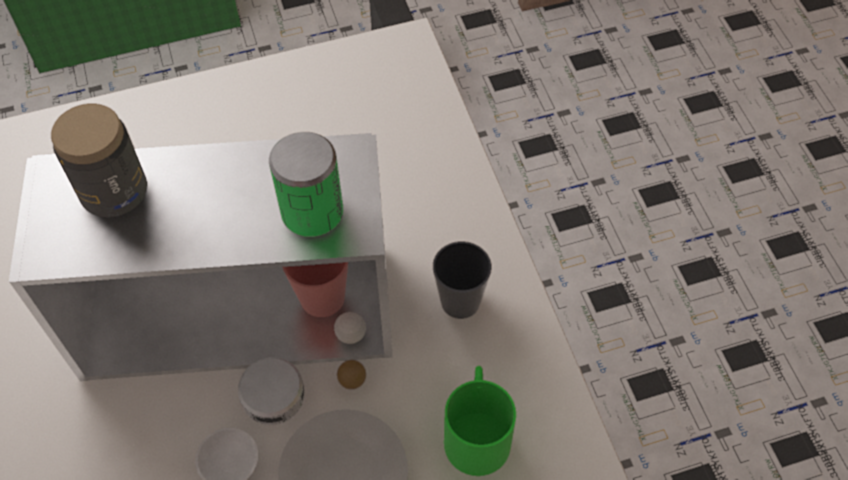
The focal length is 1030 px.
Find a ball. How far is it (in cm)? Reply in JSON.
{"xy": [350, 327], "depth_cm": 137.4}
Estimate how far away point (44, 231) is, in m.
1.195
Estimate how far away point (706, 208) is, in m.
2.645
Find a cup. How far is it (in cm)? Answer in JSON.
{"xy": [461, 274], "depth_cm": 144.3}
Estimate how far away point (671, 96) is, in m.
2.841
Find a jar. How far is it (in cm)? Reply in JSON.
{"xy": [99, 159], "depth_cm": 111.5}
